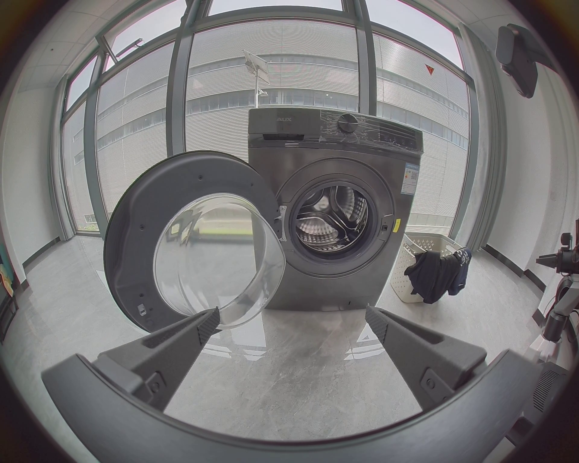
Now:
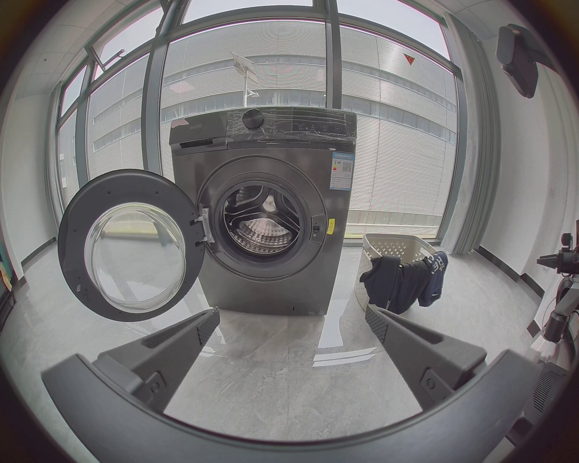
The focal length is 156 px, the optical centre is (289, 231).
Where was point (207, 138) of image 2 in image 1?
[298, 133]
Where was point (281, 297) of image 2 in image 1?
[341, 292]
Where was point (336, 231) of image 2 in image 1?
[399, 230]
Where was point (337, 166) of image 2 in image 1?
[408, 174]
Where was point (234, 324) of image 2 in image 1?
[291, 323]
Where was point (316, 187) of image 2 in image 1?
[391, 190]
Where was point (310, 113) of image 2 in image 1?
[392, 127]
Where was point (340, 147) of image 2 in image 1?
[412, 159]
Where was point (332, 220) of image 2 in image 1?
[398, 220]
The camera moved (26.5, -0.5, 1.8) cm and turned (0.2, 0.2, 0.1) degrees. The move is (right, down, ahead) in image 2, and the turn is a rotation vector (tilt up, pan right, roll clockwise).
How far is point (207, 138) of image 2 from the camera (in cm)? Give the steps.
In image 1: (298, 133)
Lens distortion: too large to triangulate
Depth by eye ≈ 38.5 cm
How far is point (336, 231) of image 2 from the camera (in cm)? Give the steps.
In image 1: (399, 230)
Lens distortion: too large to triangulate
Depth by eye ≈ 51.0 cm
